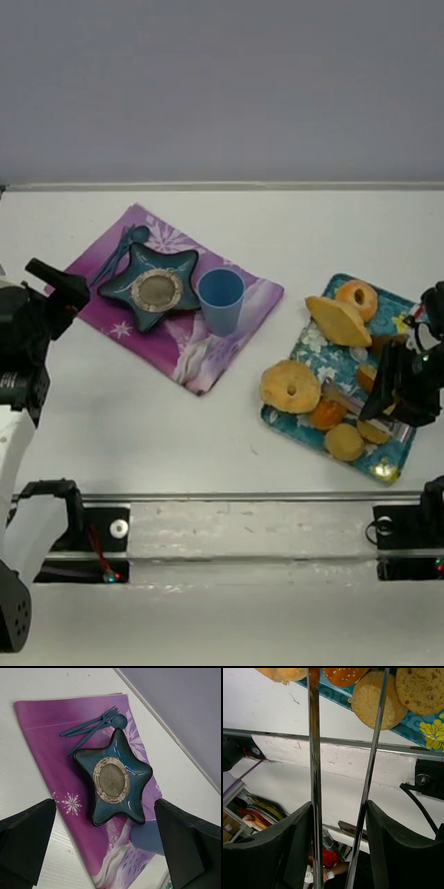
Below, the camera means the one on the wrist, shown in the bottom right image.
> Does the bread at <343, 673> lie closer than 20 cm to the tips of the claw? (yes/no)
Yes.
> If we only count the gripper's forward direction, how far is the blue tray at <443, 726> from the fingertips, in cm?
Looks like 10.7 cm.
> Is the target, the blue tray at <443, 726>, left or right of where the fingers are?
For the blue tray at <443, 726>, it's right.
